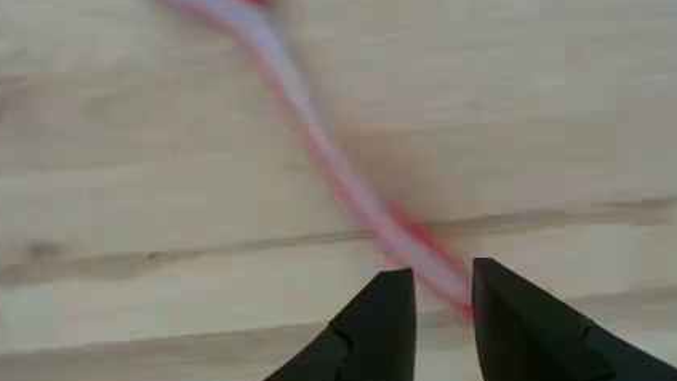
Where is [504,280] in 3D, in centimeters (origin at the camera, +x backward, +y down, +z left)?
(-9.0, 1.6, -3.0)

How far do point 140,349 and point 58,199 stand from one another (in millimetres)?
92

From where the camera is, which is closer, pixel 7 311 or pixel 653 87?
pixel 653 87

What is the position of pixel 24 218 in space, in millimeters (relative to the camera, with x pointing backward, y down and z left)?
(-290, 15, 165)

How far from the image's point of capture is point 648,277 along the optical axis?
0.832ft

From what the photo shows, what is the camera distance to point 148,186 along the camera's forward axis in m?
0.278

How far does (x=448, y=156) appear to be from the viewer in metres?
0.256

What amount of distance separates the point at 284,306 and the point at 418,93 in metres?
0.132

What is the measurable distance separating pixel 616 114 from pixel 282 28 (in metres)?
0.169

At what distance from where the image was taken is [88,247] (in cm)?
28.9

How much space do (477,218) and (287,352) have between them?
0.414ft

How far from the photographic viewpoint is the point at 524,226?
0.257 metres

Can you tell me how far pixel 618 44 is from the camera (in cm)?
23.5

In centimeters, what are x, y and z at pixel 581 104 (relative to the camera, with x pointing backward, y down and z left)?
(-24.2, -4.2, -11.9)

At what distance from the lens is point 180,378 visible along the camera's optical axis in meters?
0.297

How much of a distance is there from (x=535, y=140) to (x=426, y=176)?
0.187ft

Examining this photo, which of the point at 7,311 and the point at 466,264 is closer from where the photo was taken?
the point at 466,264

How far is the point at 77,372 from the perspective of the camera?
0.999 ft

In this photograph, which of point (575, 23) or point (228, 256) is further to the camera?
point (228, 256)

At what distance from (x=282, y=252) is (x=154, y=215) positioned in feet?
0.228

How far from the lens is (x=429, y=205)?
26.2 centimetres
